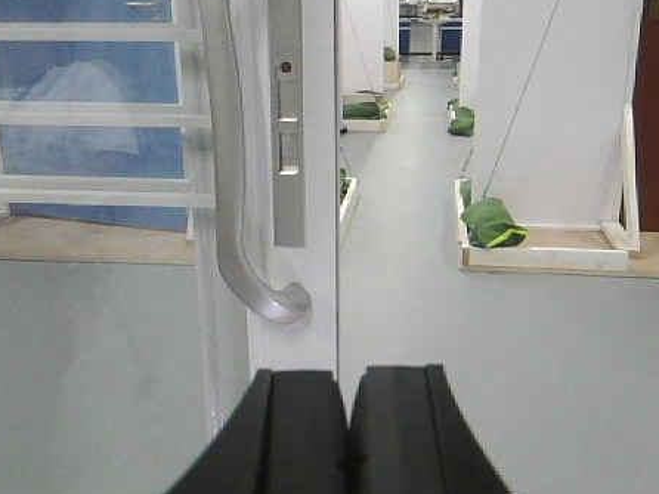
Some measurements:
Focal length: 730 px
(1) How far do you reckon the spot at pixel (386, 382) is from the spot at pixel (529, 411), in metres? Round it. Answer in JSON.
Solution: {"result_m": 1.8}
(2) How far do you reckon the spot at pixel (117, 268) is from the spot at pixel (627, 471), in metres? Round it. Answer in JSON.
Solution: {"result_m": 1.4}
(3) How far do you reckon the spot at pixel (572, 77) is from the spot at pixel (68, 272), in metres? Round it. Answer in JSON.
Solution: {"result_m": 2.6}
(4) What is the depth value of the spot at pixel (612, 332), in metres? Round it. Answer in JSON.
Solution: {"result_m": 2.3}
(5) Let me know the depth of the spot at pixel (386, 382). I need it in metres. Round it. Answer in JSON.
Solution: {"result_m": 0.1}
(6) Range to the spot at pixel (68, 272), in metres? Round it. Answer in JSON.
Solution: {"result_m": 0.7}
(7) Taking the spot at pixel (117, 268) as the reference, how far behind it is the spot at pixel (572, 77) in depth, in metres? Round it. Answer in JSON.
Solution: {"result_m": 2.2}
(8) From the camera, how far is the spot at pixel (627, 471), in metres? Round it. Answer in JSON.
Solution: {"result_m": 1.6}
